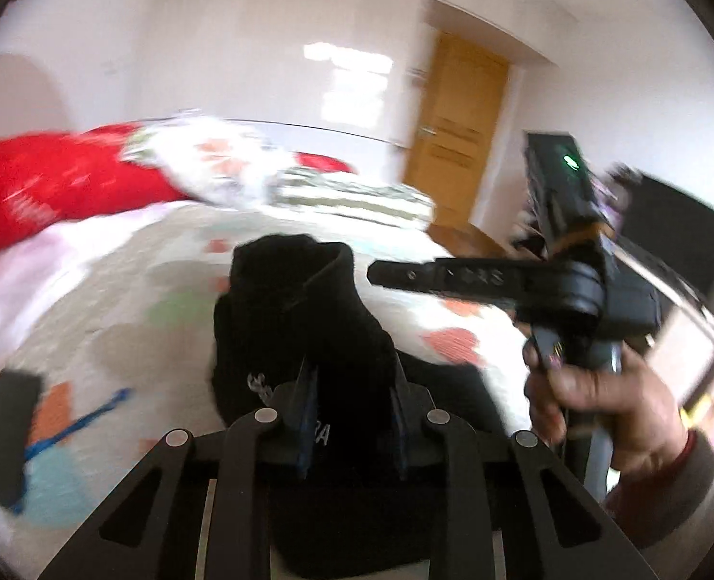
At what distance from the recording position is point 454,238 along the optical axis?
9.284ft

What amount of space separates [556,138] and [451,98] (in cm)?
299.1

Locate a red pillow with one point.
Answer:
(56,179)

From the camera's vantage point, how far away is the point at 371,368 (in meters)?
0.105

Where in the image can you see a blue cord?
(80,423)

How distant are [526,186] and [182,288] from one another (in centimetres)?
288.8

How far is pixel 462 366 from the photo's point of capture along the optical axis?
1.085ft

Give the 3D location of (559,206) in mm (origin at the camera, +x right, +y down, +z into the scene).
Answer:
(99, -41, 116)

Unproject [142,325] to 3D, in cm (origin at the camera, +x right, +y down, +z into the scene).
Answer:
(-25.5, 4.2, 28.3)

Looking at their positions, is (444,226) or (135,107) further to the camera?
(444,226)

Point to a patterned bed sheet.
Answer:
[137,275]

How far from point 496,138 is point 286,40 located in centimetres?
231.9

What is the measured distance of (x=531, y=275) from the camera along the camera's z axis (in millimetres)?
104

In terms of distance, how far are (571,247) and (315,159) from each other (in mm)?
1229

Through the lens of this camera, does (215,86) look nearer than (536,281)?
No

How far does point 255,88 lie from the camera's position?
1.663 metres

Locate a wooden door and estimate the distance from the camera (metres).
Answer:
(458, 136), 2.603 metres

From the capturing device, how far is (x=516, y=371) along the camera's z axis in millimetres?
365

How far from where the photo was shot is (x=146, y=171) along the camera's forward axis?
21.51 inches

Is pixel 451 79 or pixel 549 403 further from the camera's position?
pixel 451 79

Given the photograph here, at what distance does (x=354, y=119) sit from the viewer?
75.47 inches
